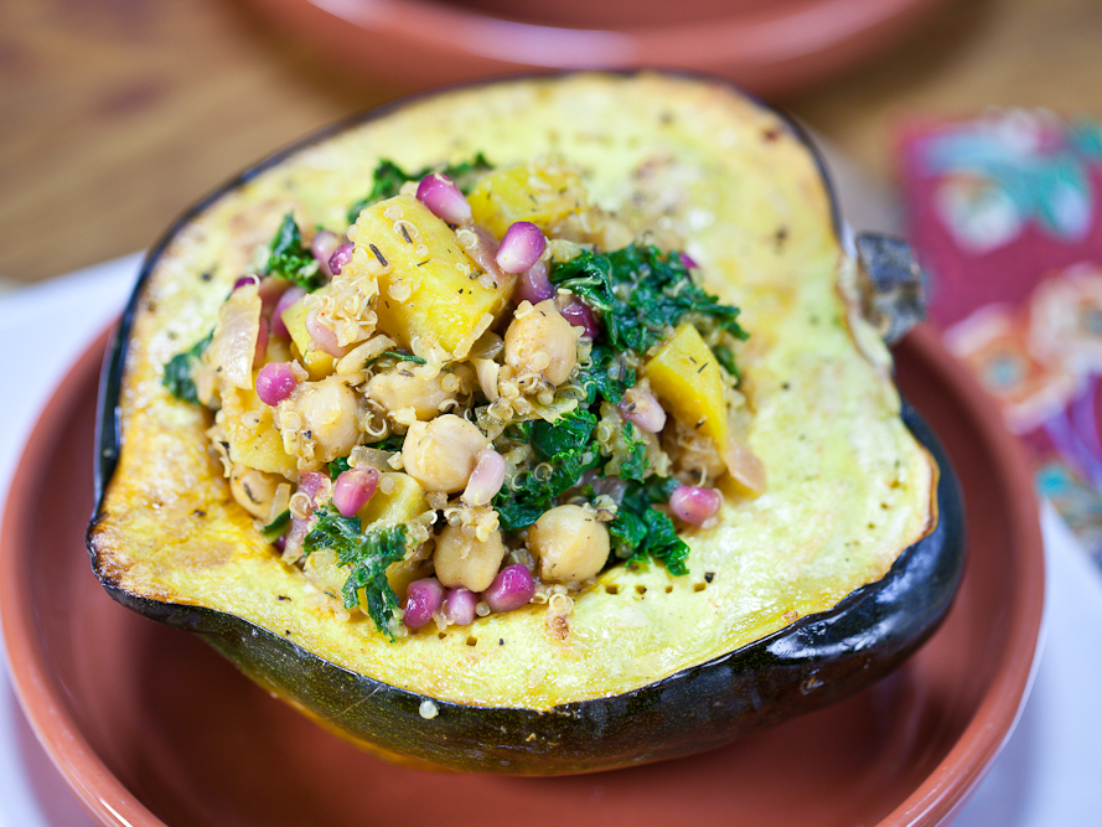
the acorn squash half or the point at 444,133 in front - The acorn squash half.
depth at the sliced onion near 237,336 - 8 inches.
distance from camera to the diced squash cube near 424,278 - 7 inches.
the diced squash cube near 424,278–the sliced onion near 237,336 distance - 1 inch.
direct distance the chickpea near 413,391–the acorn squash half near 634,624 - 2 inches.
